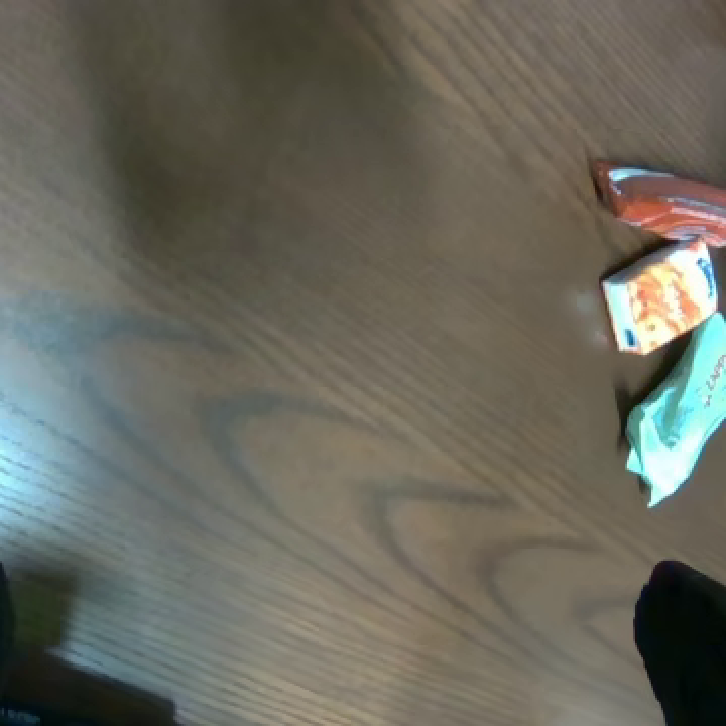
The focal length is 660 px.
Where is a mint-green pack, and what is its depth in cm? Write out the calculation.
Location: (692, 402)
Opposite edges: (657, 388), (712, 430)
Span in the image = √((712 − 657)² + (430 − 388)²) = 69 px
Actual span ≈ 5.0 cm
Depth = focal length × actual span / span in the image = 660 × 5.0 / 69 = 47.8 cm
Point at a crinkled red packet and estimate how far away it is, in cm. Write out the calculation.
Location: (688, 210)
Opposite edges: (681, 241), (697, 183)
Span in the image = √((697 − 681)² + (241 − 183)²) = 60 px
Actual span ≈ 3.8 cm
Depth = focal length × actual span / span in the image = 660 × 3.8 / 60 = 41.8 cm
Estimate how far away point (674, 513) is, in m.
0.486
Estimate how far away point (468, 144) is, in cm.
39.1
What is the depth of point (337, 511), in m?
0.385
